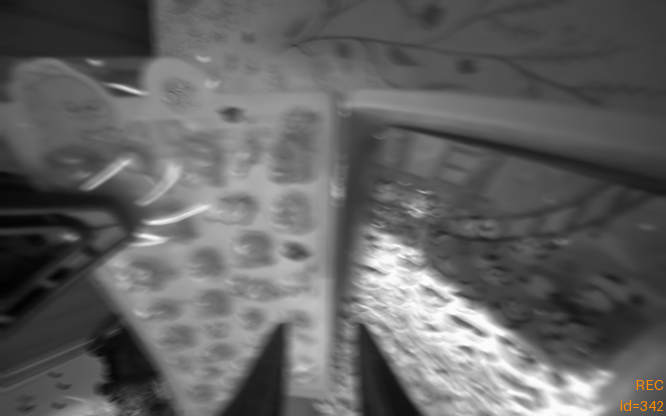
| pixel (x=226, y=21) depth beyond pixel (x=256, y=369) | 7.1 inches |
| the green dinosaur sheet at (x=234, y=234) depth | 3.8 inches |
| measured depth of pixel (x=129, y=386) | 13.0 inches |
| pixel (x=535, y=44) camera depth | 3.7 inches |
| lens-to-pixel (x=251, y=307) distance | 4.6 inches |
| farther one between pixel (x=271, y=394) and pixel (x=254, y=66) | pixel (x=254, y=66) |
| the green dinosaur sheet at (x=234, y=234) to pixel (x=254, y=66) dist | 7.3 inches |
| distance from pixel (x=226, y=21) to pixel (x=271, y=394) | 12.0 inches |
